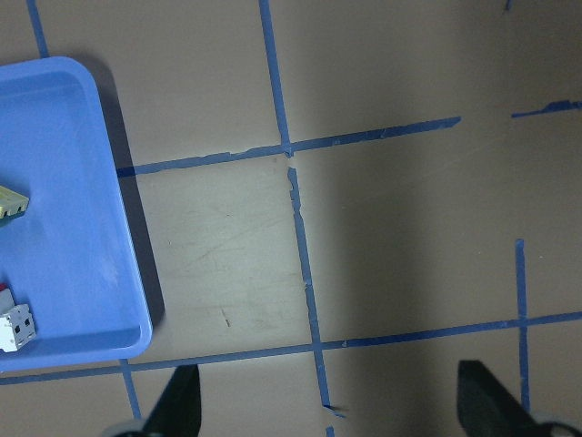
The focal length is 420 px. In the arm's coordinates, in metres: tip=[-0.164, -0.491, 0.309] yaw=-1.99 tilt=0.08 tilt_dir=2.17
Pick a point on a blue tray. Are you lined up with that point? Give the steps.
Blue tray: pixel (67, 257)
Going straight down, the gripper lands at: (317, 221)
Error right in the image ≈ -0.293 m
Error up in the image ≈ -0.038 m
Image right, in the arm's axes = (cos(yaw), sin(yaw)) = (cos(-1.99), sin(-1.99)) = (-0.407, -0.913)
Image up, in the arm's axes = (-sin(yaw), cos(yaw)) = (0.913, -0.407)
Move = error right * image right + error up * image up = -0.293 * (-0.407, -0.913) + (-0.038) * (0.913, -0.407) = (0.085, 0.283) m
Goal = tip + move = (-0.164, -0.491) + (0.085, 0.283) = (-0.079, -0.208) m
Distance to move = sqrt(0.085^2 + 0.283^2) = 0.295 m
Lined up (within 0.02 m)? 0.295 >= 0.02, so no
